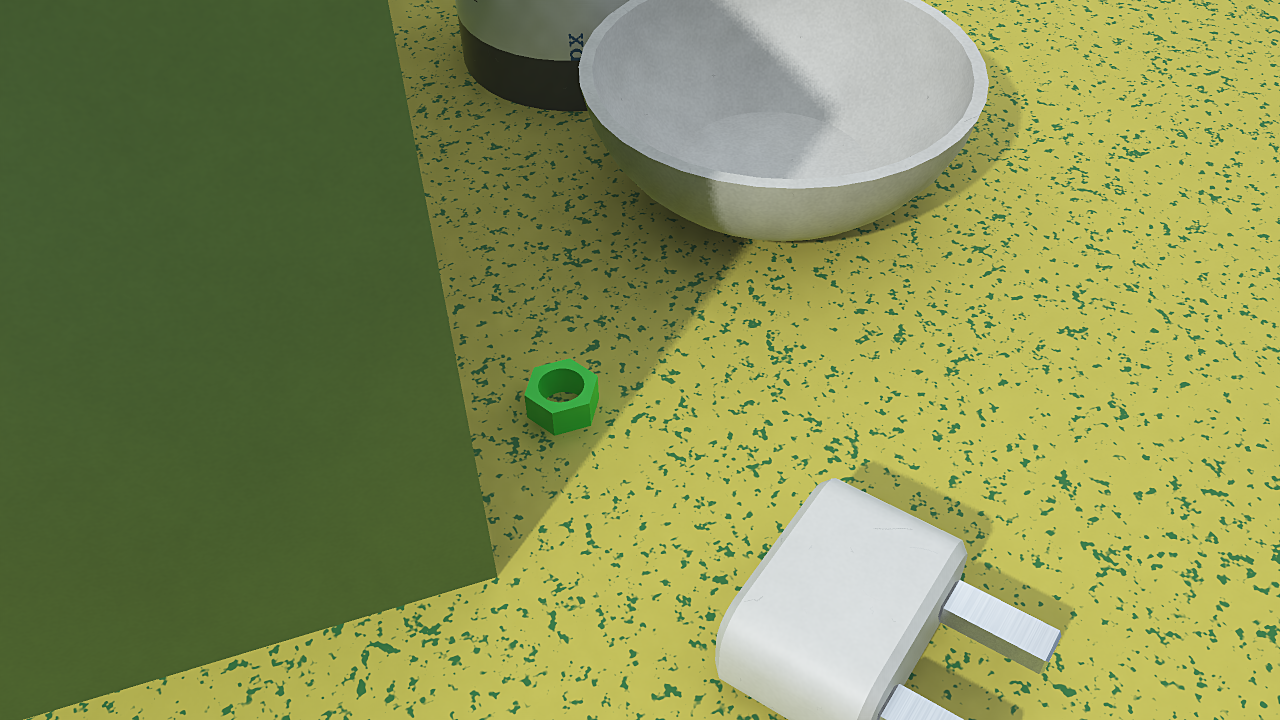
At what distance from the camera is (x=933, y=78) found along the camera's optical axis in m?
0.270

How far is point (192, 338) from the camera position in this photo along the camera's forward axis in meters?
0.144

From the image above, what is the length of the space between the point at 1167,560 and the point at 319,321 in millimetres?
148

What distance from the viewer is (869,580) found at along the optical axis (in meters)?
0.176

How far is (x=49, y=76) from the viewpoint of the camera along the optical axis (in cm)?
11.6

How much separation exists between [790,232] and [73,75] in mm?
151

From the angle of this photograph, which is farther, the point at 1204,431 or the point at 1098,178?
the point at 1098,178

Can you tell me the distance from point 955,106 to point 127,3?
190mm

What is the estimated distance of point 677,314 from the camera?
0.246 m

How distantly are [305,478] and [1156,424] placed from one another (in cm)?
15.8

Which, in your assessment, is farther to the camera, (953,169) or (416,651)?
(953,169)

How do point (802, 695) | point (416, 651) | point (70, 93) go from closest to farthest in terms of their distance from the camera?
point (70, 93) < point (802, 695) < point (416, 651)

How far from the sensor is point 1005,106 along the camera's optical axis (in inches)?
11.76

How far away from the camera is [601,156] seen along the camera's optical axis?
287 mm

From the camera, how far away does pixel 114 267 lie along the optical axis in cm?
13.4

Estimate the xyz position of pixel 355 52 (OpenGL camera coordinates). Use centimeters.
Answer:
(-3.1, 3.3, -12.6)

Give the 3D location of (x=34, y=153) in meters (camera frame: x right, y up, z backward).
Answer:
(-0.064, 0.022, -0.121)

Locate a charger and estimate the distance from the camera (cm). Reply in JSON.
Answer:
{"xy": [860, 613], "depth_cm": 17.2}
